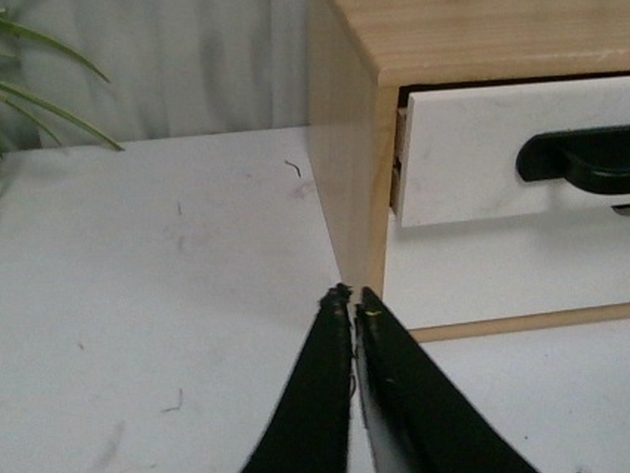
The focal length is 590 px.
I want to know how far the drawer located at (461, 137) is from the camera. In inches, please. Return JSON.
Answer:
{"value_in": 11.9}
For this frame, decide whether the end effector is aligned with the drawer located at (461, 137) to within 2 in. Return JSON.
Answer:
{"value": false}
